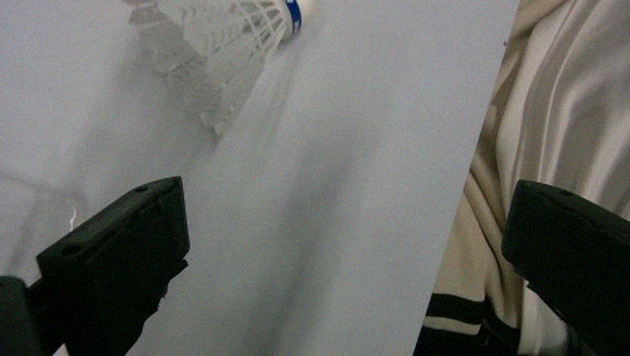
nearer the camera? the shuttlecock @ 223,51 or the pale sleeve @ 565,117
The shuttlecock
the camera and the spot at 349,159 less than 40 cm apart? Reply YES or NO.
YES
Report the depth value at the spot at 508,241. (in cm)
Roughly 8.6 cm
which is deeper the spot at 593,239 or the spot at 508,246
The spot at 508,246
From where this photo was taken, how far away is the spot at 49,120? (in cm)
Roughly 15.6 cm
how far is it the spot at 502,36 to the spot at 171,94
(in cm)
Roughly 19.0 cm
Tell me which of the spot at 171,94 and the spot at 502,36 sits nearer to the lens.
The spot at 171,94
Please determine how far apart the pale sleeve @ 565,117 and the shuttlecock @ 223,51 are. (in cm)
Roughly 22.2 cm
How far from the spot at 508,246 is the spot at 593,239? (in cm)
Roughly 2.2 cm
